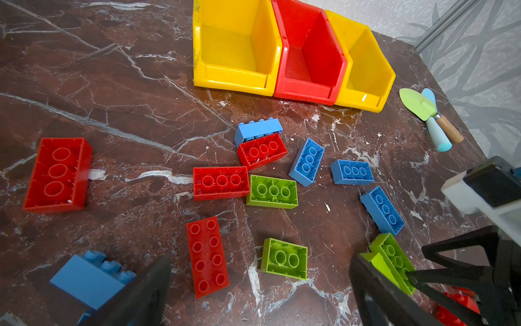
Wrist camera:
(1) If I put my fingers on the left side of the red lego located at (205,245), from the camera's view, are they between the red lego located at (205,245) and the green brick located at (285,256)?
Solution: no
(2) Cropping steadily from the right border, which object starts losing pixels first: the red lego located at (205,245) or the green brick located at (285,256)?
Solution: the green brick
